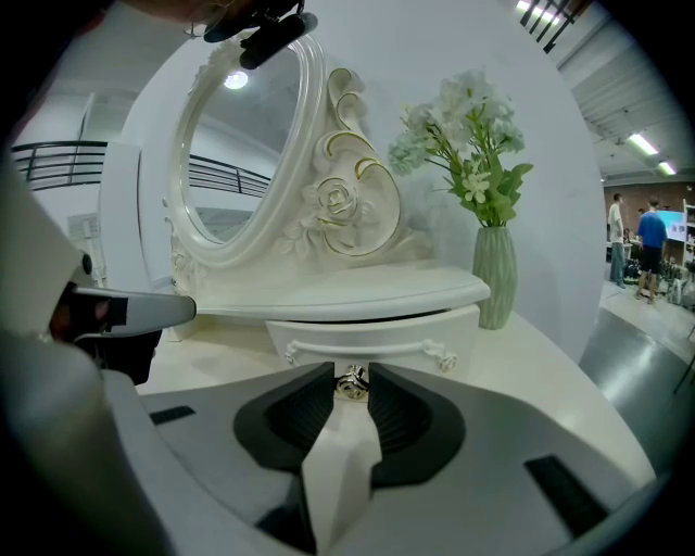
Give me the range from the camera to the little gold knob. Answer in metres. No need to be exact. Number only.
0.10
Guess how far the point at [422, 300] is from the lens. Answer in metres. No need to be exact. Number only.
0.09
camera to the point at [272, 254] distance pls
Answer in metres. No need to be exact. Number only.
0.27
In three-dimensional space, how far apart are the point at [237, 349] and the drawer at [374, 332], in metres? No need to be exact. Number only.
0.27
